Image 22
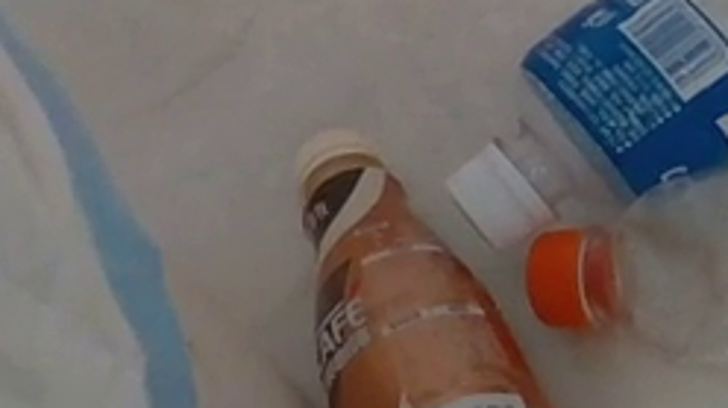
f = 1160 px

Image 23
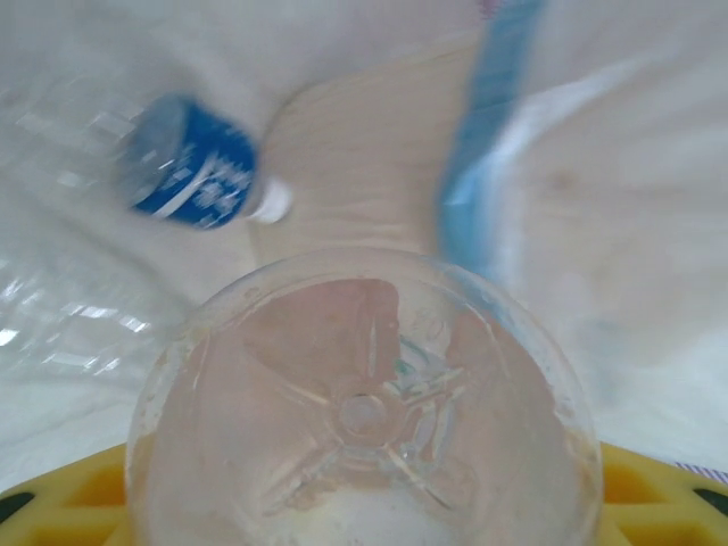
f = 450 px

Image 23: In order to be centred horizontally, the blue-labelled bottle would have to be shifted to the right.
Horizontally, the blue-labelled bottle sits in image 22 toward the right.
